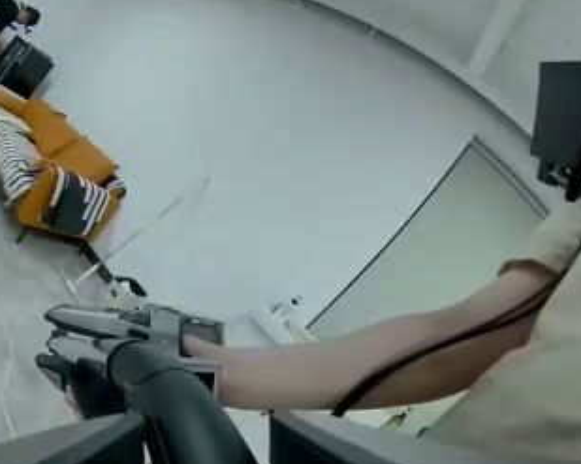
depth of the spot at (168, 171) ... 190.9 centimeters
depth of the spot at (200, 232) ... 180.1 centimeters
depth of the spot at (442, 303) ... 177.1 centimeters
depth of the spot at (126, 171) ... 193.5 centimeters
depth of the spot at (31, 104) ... 189.4 centimeters
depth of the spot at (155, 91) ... 207.1 centimeters
